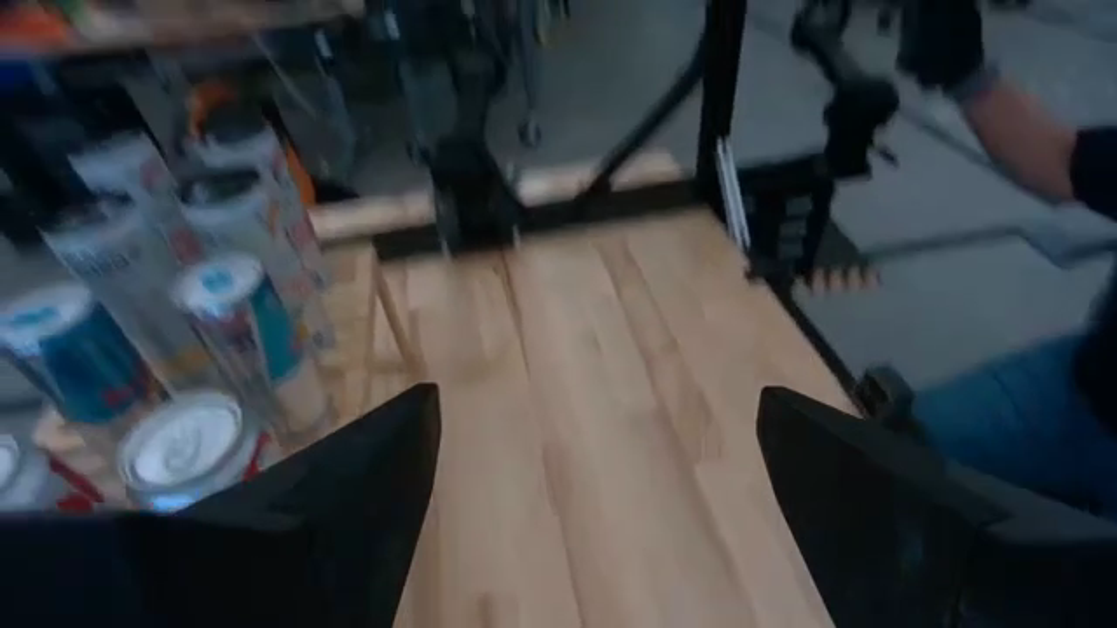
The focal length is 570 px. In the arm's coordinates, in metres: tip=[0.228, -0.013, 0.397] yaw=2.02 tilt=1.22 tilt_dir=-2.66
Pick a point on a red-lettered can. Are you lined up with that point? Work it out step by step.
Red-lettered can: pixel (44, 485)
Going straight down, the gripper lands: below the picture
Gap right in the picture ≈ -0.268 m
Gap up in the picture ≈ 0.079 m
Picture right, in the arm's axes = (cos(yaw), sin(yaw)) = (cos(2.02), sin(2.02)) = (-0.434, 0.901)
Picture up, in the arm's axes = (-sin(yaw), cos(yaw)) = (-0.901, -0.434)
Move = gap right × picture right + gap up × picture up = -0.268 × (-0.434, 0.901) + 0.079 × (-0.901, -0.434) = (0.045, -0.276) m
Target = tip + move = (0.228, -0.013) + (0.045, -0.276) = (0.273, -0.289) m
Distance to move = √(0.045² + (-0.276)²) = 0.280 m
Lined up (within 0.02 m)? 0.280 ≥ 0.02, so no
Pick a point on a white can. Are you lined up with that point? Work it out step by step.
White can: pixel (199, 447)
Going straight down, the gripper lands: below the picture
Gap right in the picture ≈ -0.189 m
Gap up in the picture ≈ 0.088 m
Picture right, in the arm's axes = (cos(yaw), sin(yaw)) = (cos(2.02), sin(2.02)) = (-0.434, 0.901)
Picture up, in the arm's axes = (-sin(yaw), cos(yaw)) = (-0.901, -0.434)
Move = gap right × picture right + gap up × picture up = -0.189 × (-0.434, 0.901) + 0.088 × (-0.901, -0.434) = (0.003, -0.208) m
Target = tip + move = (0.228, -0.013) + (0.003, -0.208) = (0.231, -0.221) m
Distance to move = √(0.003² + (-0.208)²) = 0.208 m
Lined up (within 0.02 m)? 0.208 ≥ 0.02, so no
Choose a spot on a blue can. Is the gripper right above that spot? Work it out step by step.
Blue can: pixel (67, 346)
Going straight down, the gripper lands: below the picture
Gap right in the picture ≈ -0.300 m
Gap up in the picture ≈ 0.159 m
Picture right, in the arm's axes = (cos(yaw), sin(yaw)) = (cos(2.02), sin(2.02)) = (-0.434, 0.901)
Picture up, in the arm's axes = (-sin(yaw), cos(yaw)) = (-0.901, -0.434)
Move = gap right × picture right + gap up × picture up = -0.300 × (-0.434, 0.901) + 0.159 × (-0.901, -0.434) = (-0.013, -0.339) m
Target = tip + move = (0.228, -0.013) + (-0.013, -0.339) = (0.215, -0.352) m
Distance to move = √((-0.013)² + (-0.339)²) = 0.339 m
Lined up (within 0.02 m)? 0.339 ≥ 0.02, so no
